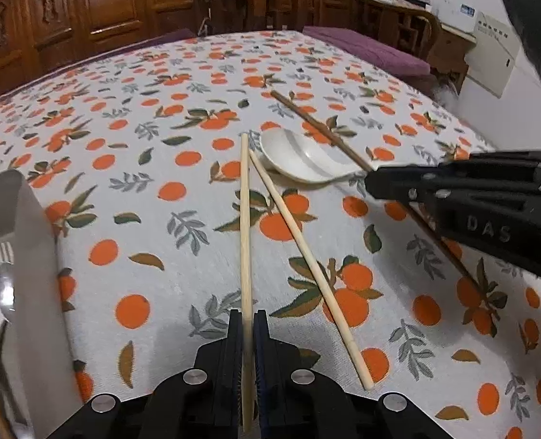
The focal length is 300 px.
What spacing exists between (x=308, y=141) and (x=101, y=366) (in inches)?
8.48

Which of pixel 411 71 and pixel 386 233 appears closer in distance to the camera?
pixel 386 233

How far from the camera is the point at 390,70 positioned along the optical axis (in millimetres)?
871

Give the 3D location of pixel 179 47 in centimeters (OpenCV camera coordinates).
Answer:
(-16.5, -33.5, 47.9)

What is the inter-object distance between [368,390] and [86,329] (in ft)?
0.510

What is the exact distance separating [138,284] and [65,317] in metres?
0.052

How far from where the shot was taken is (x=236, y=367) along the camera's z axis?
84mm

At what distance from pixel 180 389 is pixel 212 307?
8.3 centimetres

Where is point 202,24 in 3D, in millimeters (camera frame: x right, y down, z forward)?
(-237, -742, 914)

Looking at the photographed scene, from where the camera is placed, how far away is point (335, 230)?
19.5 cm

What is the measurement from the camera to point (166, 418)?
0.057 meters

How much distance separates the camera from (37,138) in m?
0.263

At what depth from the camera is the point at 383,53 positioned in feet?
2.924

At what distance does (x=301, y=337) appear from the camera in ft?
0.472

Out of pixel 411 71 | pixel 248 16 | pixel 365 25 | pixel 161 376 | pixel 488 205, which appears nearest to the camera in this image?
pixel 488 205

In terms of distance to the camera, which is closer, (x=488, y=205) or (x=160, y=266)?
(x=488, y=205)

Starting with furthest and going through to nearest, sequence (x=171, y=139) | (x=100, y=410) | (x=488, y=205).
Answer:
1. (x=171, y=139)
2. (x=488, y=205)
3. (x=100, y=410)

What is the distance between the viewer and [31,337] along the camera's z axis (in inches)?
3.38

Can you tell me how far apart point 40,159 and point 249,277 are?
0.257m

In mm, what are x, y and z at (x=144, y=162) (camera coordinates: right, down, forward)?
(-105, -50, 231)

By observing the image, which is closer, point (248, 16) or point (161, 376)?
point (161, 376)

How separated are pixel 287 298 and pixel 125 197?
0.139 m

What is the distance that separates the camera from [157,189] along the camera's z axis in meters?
0.210
